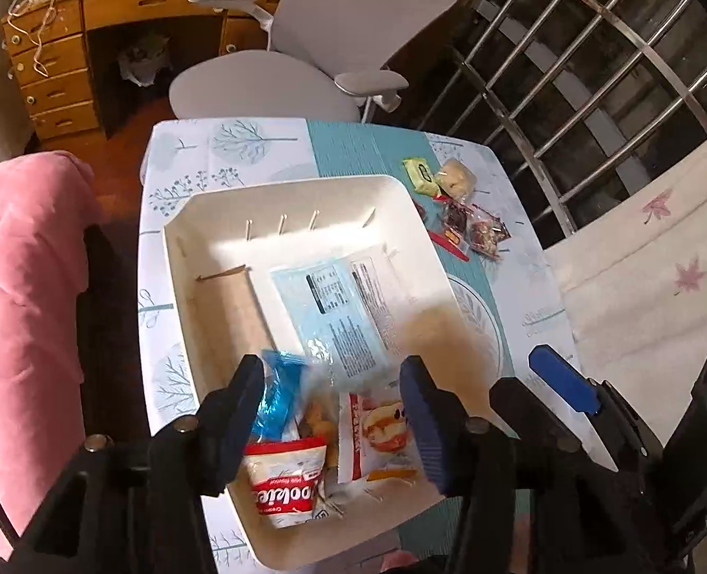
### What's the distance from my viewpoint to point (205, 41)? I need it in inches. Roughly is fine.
About 41 inches

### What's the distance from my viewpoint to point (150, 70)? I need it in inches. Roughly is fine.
About 37 inches

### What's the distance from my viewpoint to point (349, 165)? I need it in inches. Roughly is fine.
About 17 inches

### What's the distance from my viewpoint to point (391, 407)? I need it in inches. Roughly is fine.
About 10 inches

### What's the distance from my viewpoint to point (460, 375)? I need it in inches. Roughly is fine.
About 12 inches

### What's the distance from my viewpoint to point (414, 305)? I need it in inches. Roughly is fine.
About 14 inches

